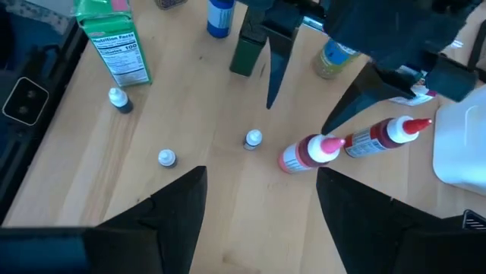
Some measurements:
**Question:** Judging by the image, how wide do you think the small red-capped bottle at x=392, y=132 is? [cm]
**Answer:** ~3.2 centimeters

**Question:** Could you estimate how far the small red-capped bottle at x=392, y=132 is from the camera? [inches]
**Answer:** ~10.4 inches

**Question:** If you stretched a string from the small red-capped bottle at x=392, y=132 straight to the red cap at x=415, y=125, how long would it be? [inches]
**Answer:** ~0.9 inches

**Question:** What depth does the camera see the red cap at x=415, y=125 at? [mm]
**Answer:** ~246 millimeters

